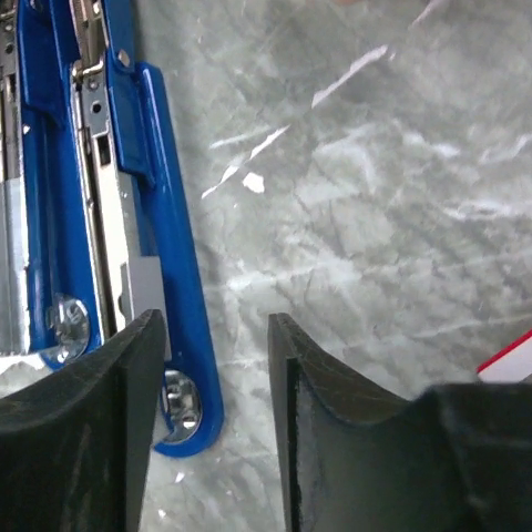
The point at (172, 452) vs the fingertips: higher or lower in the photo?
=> lower
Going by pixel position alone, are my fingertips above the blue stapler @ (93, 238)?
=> no
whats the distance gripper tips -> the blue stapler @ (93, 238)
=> 5.6 cm
